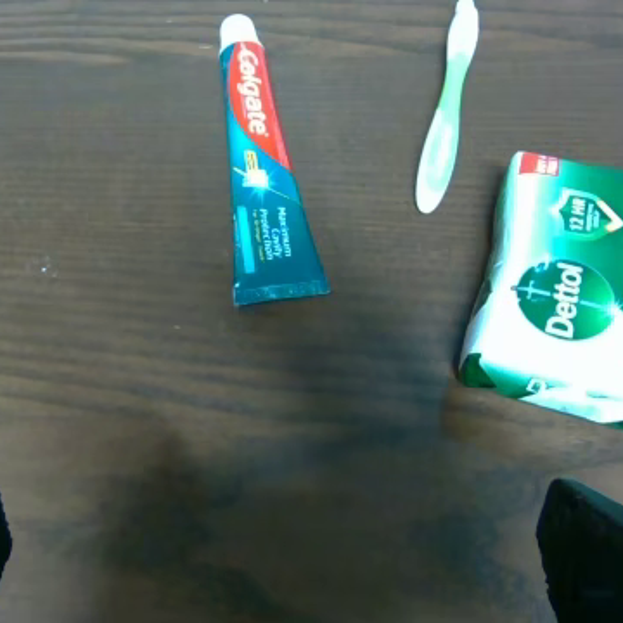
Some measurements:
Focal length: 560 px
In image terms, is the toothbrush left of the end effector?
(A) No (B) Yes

(A)

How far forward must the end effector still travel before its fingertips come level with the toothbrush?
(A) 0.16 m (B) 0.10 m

(A)

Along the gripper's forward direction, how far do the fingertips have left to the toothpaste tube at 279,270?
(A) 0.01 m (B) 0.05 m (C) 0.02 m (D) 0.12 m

(D)

